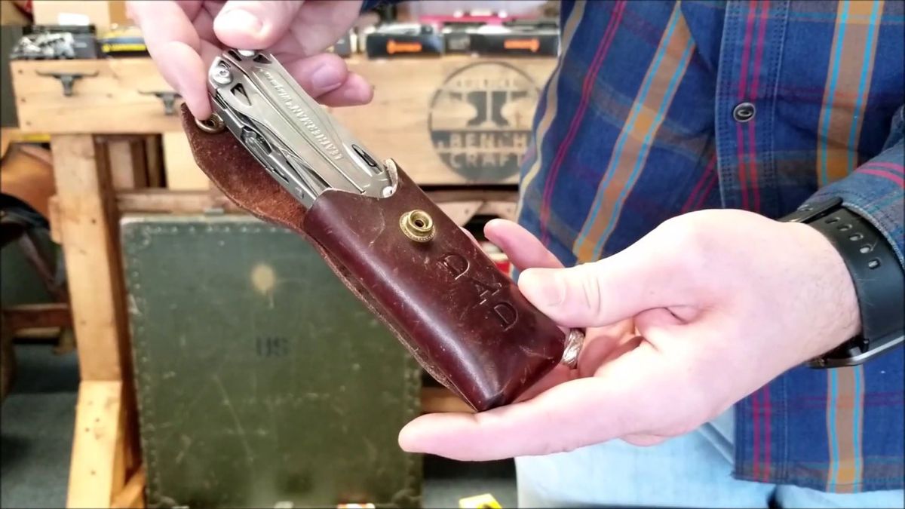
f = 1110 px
Find the true width of the brown leather sheath. Round it. Use a full sentence.
Answer:
Measured across, the brown leather sheath comes to 5 cm.
What's the depth to the brown leather sheath? Round it. Use a full sentence.
Answer:
The scene depth at the brown leather sheath is 39 cm.
